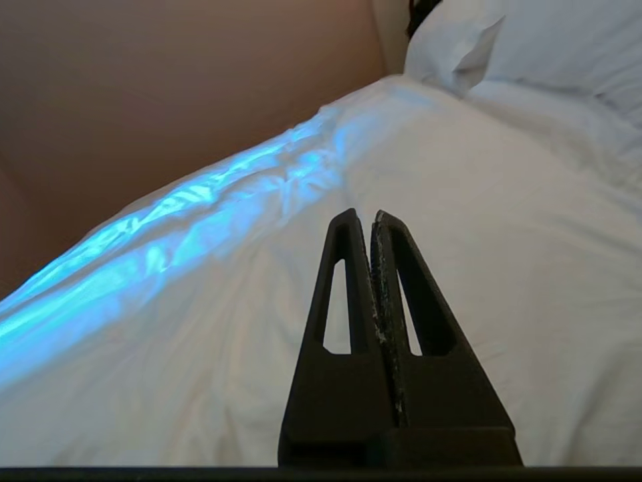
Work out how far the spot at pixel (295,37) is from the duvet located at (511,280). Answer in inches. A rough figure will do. around 99 inches
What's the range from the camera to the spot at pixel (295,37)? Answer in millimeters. around 2590 millimeters
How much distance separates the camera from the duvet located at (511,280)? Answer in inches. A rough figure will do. around 18 inches
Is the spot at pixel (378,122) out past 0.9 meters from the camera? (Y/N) Y
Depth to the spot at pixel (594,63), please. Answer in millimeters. around 658 millimeters
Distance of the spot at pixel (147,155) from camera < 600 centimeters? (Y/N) Y
